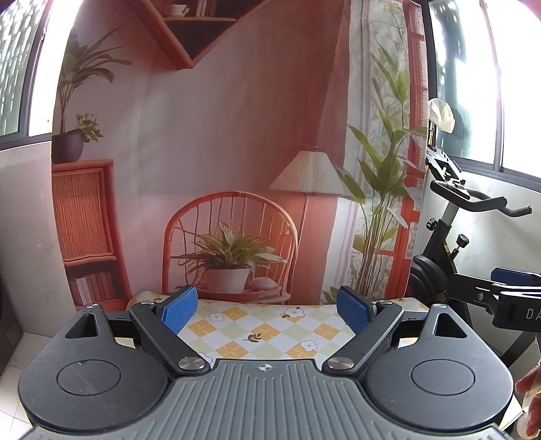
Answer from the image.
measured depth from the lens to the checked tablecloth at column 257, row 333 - 23.4 inches
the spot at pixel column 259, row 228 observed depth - 29.1 inches
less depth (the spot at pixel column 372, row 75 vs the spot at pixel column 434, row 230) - The spot at pixel column 372, row 75
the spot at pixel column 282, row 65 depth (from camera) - 23.1 inches
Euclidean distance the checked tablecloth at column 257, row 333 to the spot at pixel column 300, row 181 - 16.9 inches
